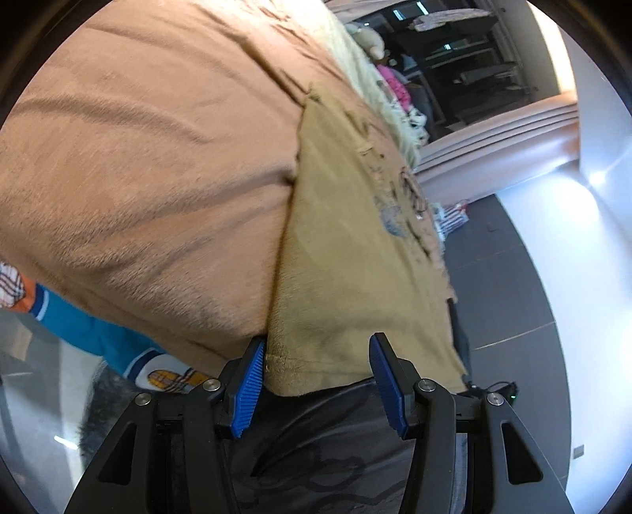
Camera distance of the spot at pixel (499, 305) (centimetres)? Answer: 138.0 cm.
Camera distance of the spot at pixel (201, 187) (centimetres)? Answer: 9.6 cm.
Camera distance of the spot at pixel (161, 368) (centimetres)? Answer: 19.8 cm.
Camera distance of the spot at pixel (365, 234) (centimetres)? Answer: 22.7 cm.
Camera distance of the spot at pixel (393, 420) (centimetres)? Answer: 6.7 cm.
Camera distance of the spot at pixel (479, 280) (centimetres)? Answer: 157.0 cm.
